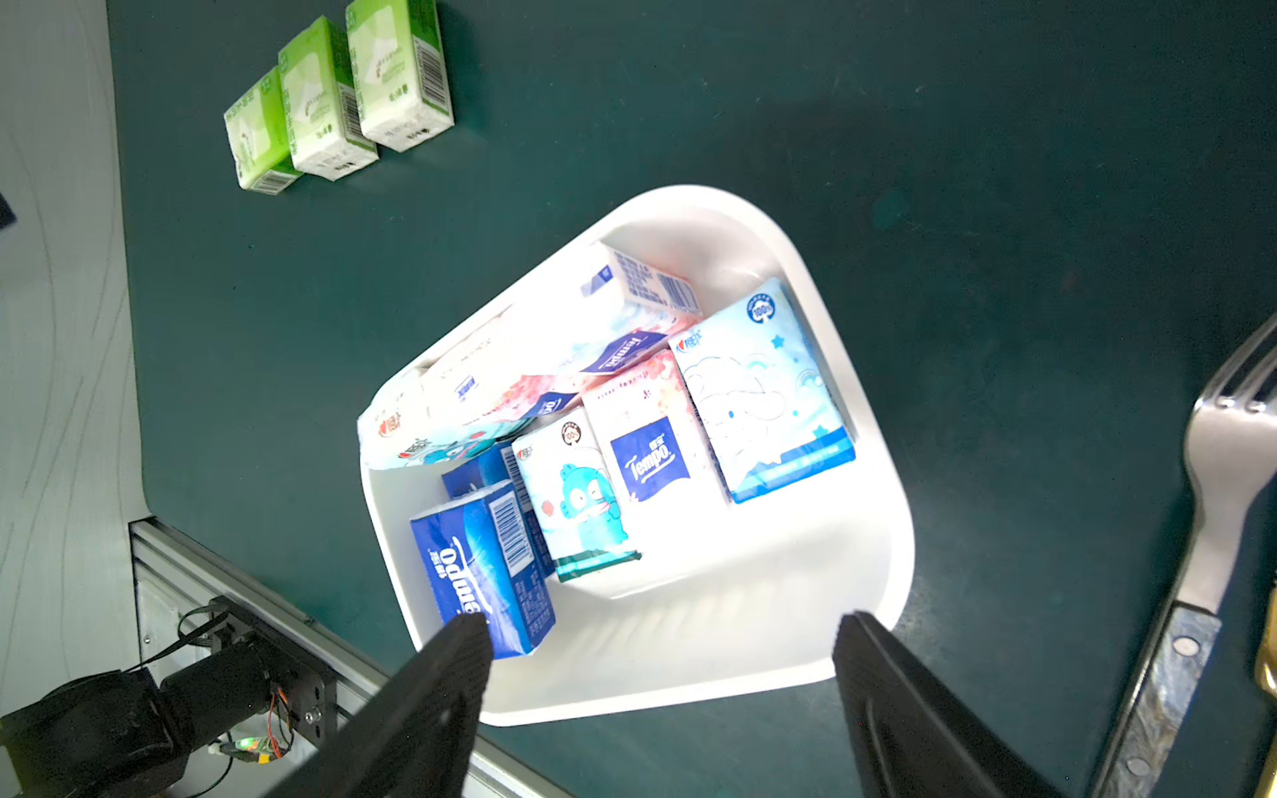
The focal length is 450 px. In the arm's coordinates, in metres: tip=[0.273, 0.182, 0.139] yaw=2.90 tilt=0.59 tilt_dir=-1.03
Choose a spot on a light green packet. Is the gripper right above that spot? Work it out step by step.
Light green packet: pixel (255, 118)
Spot straight below the gripper: (773, 495)
Offset right in the image ~ -0.358 m
Offset up in the image ~ 0.219 m
Image right, in the arm's axes = (cos(yaw), sin(yaw)) = (cos(2.90), sin(2.90)) = (-0.971, 0.239)
Image up, in the arm's axes = (-sin(yaw), cos(yaw)) = (-0.239, -0.971)
Move = offset right * image right + offset up * image up = -0.358 * (-0.971, 0.239) + 0.219 * (-0.239, -0.971) = (0.295, -0.298) m
Target = tip + move = (0.273, 0.182) + (0.295, -0.298) = (0.568, -0.116) m
Length of the move = sqrt(0.295**2 + (-0.298)**2) = 0.419 m
Lined up (within 0.02 m)? 0.419 >= 0.02, so no
